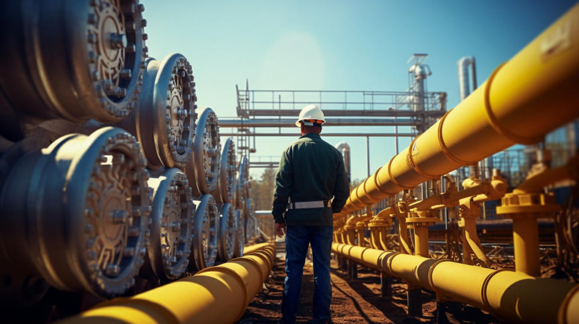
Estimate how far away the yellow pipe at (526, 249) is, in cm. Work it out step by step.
Opposite edges: (525, 214), (527, 274)
True size ~ 29.4 cm
Size in pixels = sqrt((527 - 525)**2 + (274 - 214)**2) = 60 px
Focal length ~ 440 px
Depth = focal length * true size / size in pixels = 440 * 29.4 / 60 = 215.6 cm
